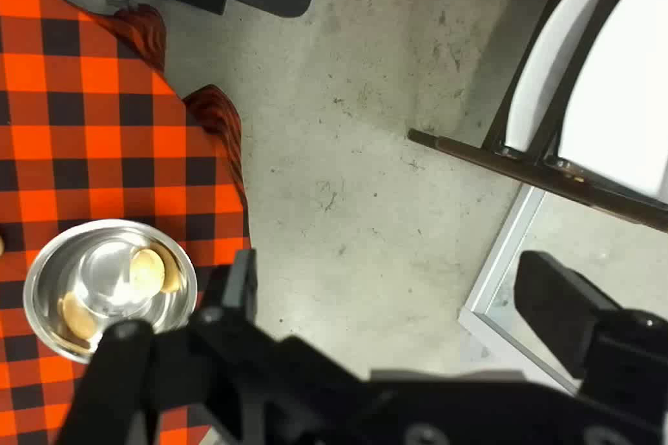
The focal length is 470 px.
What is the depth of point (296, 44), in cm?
133.0
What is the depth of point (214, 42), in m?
1.27
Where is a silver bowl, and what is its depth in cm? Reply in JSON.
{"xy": [77, 271], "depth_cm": 62.3}
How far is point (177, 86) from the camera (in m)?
1.28
